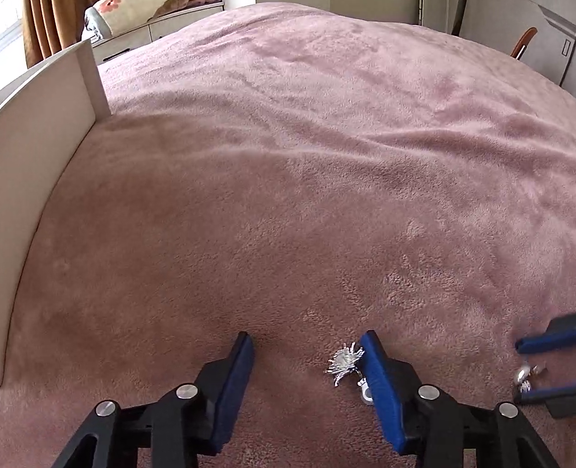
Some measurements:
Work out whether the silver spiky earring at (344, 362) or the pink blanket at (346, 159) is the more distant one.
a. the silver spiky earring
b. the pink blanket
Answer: b
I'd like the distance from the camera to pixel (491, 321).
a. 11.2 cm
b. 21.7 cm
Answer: a
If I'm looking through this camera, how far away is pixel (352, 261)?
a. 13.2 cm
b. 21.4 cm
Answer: a
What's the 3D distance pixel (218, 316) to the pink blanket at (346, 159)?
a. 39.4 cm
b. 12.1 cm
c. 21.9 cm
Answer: b
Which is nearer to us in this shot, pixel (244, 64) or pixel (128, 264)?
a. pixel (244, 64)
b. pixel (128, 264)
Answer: b
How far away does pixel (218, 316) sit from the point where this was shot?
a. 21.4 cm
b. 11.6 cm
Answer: b
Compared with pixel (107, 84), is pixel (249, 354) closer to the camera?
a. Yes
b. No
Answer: a
